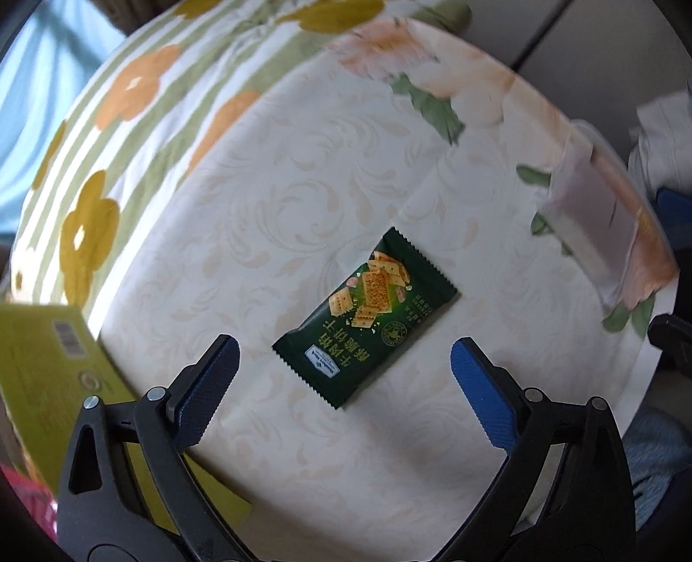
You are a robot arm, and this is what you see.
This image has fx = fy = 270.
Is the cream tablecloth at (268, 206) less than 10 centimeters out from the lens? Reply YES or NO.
NO

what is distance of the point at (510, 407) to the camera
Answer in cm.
6.3 centimeters

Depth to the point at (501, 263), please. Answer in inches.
6.0 inches

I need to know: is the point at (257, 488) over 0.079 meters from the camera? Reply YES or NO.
YES

